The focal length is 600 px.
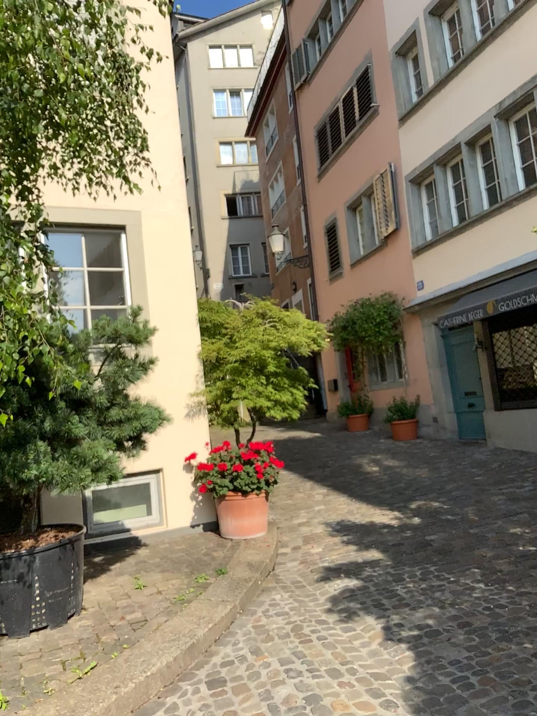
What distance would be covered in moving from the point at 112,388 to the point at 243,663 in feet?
5.71

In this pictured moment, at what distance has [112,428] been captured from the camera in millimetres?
3707

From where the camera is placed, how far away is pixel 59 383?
352 cm

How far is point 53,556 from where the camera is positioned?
11.7 ft

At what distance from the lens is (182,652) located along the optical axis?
3227 mm

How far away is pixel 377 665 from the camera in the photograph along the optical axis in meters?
2.97

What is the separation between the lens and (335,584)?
4129 millimetres

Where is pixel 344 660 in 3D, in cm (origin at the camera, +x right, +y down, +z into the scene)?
(38, 155, 305)

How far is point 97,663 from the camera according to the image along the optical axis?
3.03m

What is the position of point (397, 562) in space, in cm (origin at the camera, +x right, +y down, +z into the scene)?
(95, 153, 445)

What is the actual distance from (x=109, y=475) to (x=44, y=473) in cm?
39

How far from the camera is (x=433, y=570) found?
4188 millimetres

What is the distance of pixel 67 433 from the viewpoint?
11.7 ft

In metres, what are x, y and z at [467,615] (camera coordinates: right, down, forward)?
(1.13, 1.48, 3.43)
